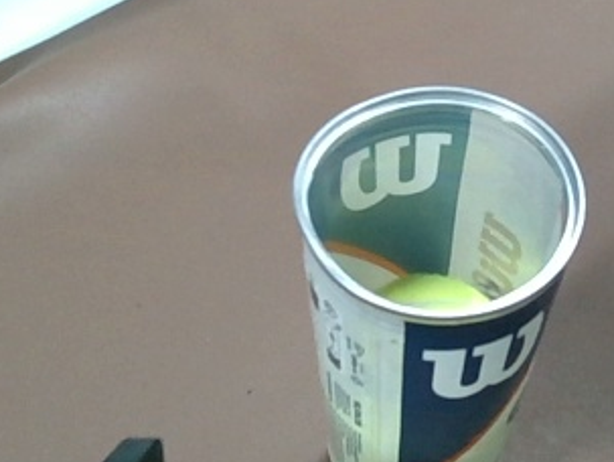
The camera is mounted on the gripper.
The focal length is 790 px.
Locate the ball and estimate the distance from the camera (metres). column 434, row 292, 0.261 meters
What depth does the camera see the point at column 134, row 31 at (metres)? Around 0.560 meters.
